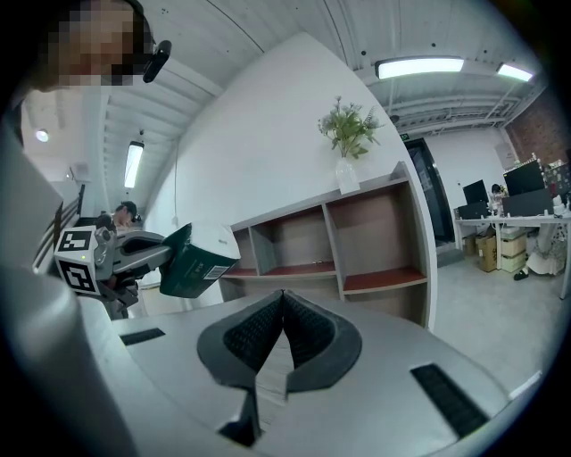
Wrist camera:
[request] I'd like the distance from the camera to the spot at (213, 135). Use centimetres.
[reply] I'd say 96.2 cm.
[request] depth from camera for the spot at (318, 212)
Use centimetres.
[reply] Roughly 52.8 cm from the viewpoint.
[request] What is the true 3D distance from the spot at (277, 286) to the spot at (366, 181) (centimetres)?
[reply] Straight line: 59.0 cm.
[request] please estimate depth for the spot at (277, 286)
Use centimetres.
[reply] Its depth is about 61.6 cm.
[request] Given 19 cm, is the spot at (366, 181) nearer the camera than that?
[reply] no
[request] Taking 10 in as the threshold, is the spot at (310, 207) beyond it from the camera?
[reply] yes
